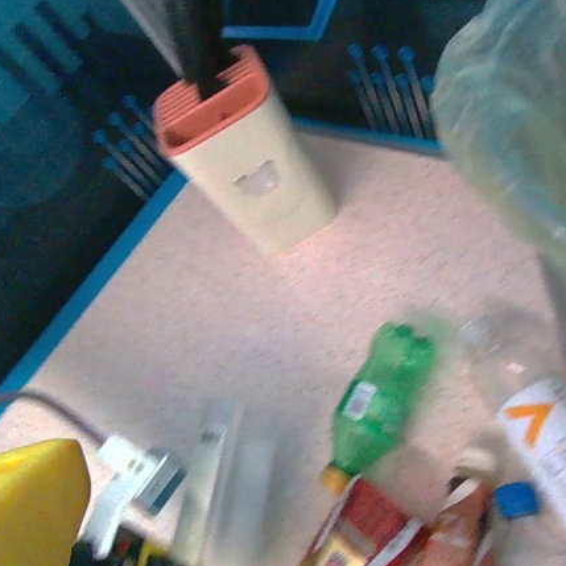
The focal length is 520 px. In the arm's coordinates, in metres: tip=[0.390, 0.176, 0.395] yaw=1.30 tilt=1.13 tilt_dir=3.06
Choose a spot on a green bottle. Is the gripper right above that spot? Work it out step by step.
Green bottle: pixel (377, 403)
Going straight down, the gripper lands: below the picture
Error right in the picture ≈ -0.087 m
Error up in the picture ≈ 0.147 m
Picture right, in the arm's axes = (cos(yaw), sin(yaw)) = (cos(1.30), sin(1.30)) = (0.267, 0.964)
Picture up, in the arm's axes = (-sin(yaw), cos(yaw)) = (-0.964, 0.267)
Move = error right × picture right + error up × picture up = -0.087 × (0.267, 0.964) + 0.147 × (-0.964, 0.267) = (-0.165, -0.045) m
Target = tip + move = (0.390, 0.176) + (-0.165, -0.045) = (0.225, 0.131) m
Length of the move = √((-0.165)² + (-0.045)²) = 0.171 m
Lined up (within 0.02 m)? 0.171 ≥ 0.02, so no
